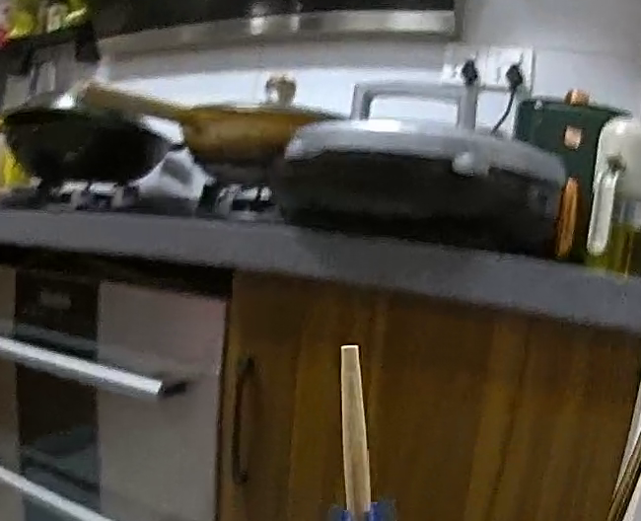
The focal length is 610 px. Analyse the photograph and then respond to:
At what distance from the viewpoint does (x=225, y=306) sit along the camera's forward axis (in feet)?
2.188

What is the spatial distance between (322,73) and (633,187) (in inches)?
32.67

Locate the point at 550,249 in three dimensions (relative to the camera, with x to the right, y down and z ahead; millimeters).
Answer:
(252, -18, 637)

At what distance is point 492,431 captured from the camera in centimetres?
54.5

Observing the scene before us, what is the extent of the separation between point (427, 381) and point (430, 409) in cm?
2.9

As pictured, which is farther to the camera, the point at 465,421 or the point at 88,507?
the point at 88,507

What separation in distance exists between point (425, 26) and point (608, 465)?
2.855 feet

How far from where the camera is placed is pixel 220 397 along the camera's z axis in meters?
0.673

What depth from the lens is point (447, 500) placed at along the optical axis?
563mm

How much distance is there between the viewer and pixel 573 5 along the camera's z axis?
102.0 cm

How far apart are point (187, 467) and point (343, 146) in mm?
421

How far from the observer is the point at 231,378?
0.665 meters

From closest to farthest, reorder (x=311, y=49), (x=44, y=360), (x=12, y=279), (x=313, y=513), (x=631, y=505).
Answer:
(x=631, y=505) < (x=313, y=513) < (x=44, y=360) < (x=12, y=279) < (x=311, y=49)

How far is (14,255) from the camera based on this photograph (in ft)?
2.861

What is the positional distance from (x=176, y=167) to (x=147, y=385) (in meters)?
0.766

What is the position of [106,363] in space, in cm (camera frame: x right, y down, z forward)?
(-27.8, 12.5, 74.8)

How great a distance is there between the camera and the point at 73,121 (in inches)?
42.12

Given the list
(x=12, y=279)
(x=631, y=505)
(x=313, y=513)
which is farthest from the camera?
(x=12, y=279)

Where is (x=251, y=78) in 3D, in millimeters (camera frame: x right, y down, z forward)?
(-153, -406, 1301)

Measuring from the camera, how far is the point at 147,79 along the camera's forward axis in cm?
141.8

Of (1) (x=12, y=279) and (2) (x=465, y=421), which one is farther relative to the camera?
(1) (x=12, y=279)

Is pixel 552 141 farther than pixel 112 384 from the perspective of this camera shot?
Yes

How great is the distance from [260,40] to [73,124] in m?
0.451
